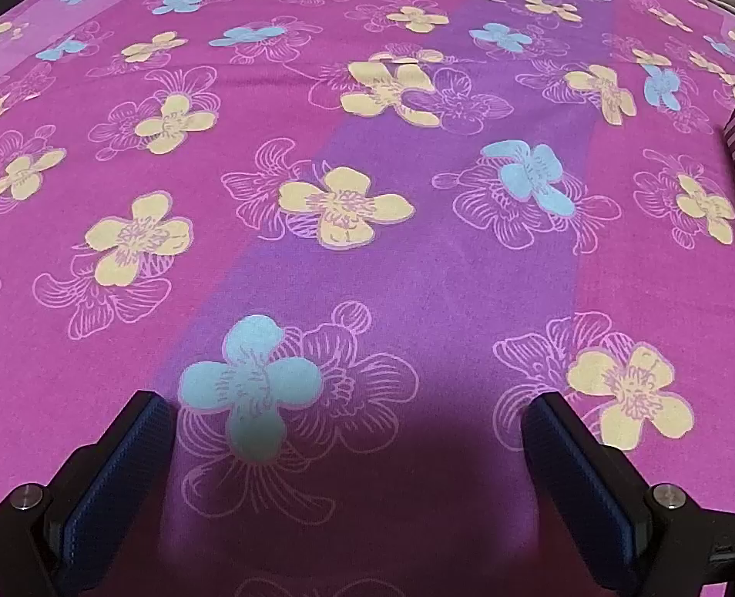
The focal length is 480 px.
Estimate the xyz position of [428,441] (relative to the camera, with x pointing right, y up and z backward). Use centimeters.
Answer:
(1.6, -3.7, -11.7)

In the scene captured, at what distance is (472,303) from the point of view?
14.1 cm

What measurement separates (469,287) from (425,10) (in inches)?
8.45

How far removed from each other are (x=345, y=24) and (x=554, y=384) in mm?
228

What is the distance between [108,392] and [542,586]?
0.13 meters

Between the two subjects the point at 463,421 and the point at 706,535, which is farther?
the point at 463,421

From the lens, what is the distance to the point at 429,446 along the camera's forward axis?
0.382 ft

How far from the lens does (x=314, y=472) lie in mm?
112

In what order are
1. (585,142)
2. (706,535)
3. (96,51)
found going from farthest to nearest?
(96,51), (585,142), (706,535)

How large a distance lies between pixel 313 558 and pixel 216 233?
105mm

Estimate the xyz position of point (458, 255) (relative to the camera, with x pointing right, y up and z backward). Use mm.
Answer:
(29, 14, -150)

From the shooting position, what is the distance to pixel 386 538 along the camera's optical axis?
0.10 m

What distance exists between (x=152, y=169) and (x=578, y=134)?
0.18 meters

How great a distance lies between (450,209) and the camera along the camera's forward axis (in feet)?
0.53

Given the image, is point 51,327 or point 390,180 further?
point 390,180

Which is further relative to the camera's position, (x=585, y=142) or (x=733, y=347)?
(x=585, y=142)

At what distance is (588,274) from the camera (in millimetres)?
148

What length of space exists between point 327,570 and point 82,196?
0.16 metres

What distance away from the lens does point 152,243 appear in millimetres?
149

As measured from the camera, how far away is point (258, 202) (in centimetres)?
16.0

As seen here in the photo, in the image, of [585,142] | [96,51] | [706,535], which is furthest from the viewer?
[96,51]

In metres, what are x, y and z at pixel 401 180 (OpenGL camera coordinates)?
(0.013, 0.043, -0.169)

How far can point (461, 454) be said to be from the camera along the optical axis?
115 mm
